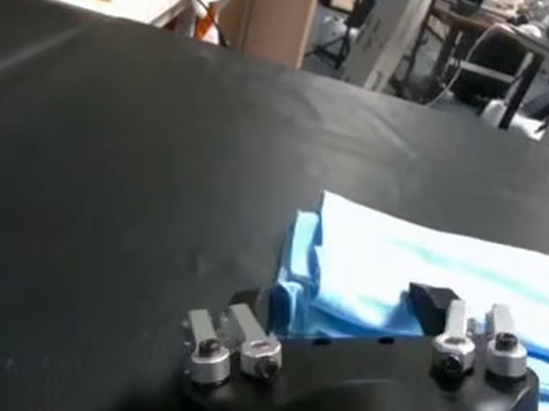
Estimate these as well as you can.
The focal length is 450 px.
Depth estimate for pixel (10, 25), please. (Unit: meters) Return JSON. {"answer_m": 0.447}
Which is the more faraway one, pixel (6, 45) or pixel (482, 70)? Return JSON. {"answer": "pixel (482, 70)"}
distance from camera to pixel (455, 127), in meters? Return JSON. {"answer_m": 0.524}
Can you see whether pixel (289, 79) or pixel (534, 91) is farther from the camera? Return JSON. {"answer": "pixel (534, 91)"}
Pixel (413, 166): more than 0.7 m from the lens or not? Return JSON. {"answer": false}
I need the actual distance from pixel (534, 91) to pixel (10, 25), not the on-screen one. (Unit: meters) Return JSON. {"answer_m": 3.263}
